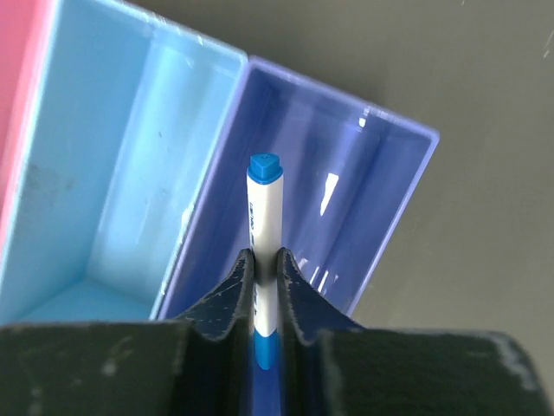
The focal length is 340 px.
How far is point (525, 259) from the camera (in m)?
0.196
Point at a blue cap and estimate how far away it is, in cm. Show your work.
Pixel: (264, 169)
Edges: (265, 153), (265, 184)
Size in the image = 184 - 153 = 31 px
Real size ≈ 1.0 cm
Depth = focal length * real size / size in the image = 340 * 1.0 / 31 = 11.0 cm
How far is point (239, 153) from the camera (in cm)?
17.4
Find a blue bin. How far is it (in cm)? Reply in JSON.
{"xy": [137, 93], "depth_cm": 19.4}
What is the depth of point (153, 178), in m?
0.205
